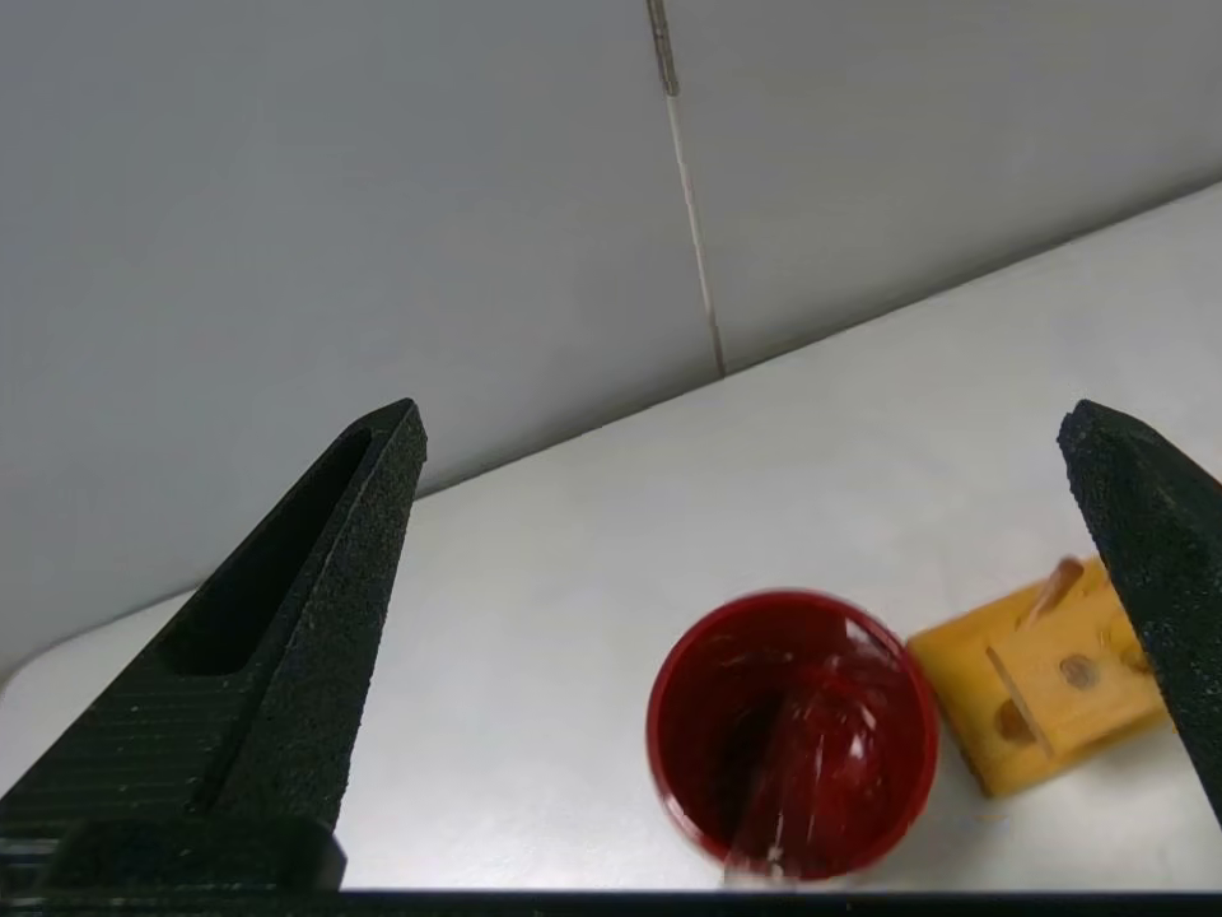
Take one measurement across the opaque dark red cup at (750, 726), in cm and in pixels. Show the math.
Physical span ~ 8.2 cm
Edge pixels: (647, 706), (936, 764)
Span in the image = sqrt((936 - 647)**2 + (764 - 706)**2) = 295 px
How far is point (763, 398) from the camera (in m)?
0.401
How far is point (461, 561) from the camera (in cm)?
38.4
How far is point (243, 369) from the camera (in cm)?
31.5
